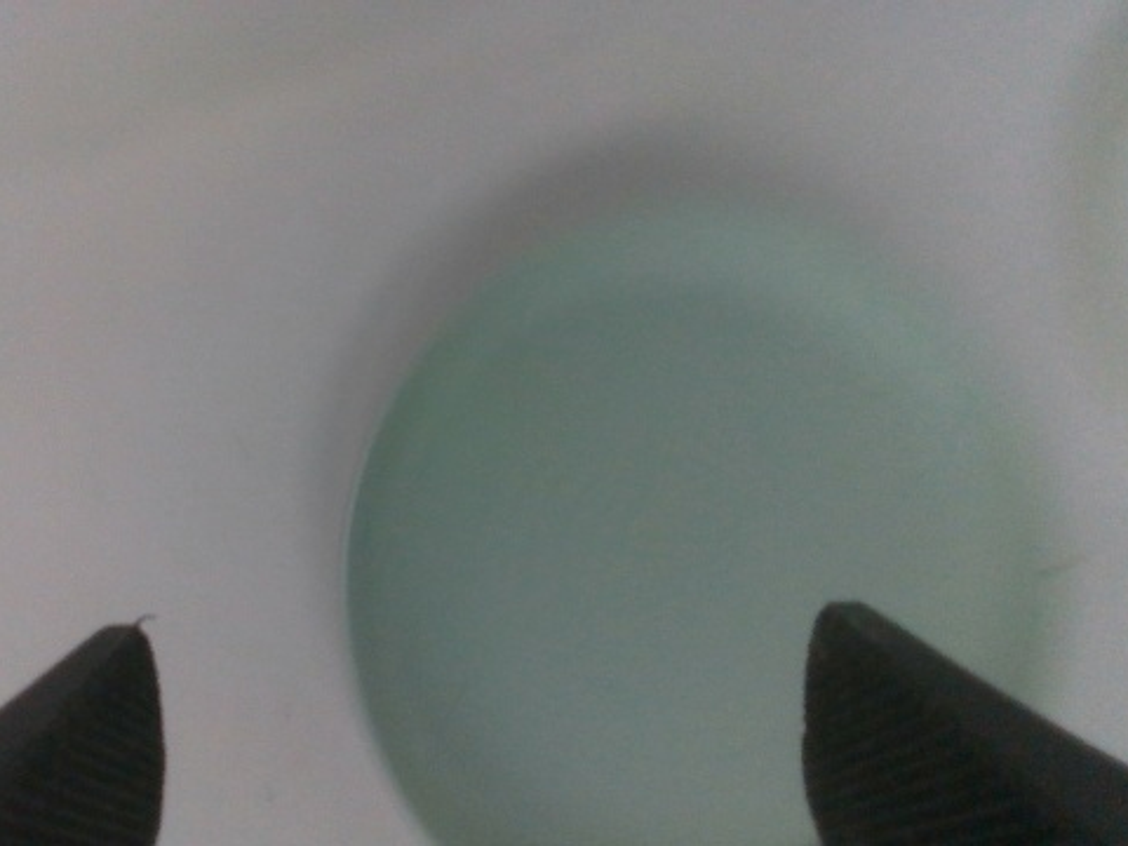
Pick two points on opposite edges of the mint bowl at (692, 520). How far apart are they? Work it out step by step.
Physical size ≈ 19.5 cm
Edges: (353, 522), (1039, 522)
Size in pixels = 1039 − 353 = 686 px
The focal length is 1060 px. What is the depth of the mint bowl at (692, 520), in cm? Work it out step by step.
Depth = focal length × physical size / size in pixels = 1060 × 19.5 / 686 = 30.1 cm
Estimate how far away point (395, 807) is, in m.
0.27
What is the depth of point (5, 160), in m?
0.28
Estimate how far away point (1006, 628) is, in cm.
29.6
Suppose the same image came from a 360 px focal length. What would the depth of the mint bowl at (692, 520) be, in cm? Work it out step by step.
Depth = focal length × physical size / size in pixels = 360 × 19.5 / 686 = 10.2 cm
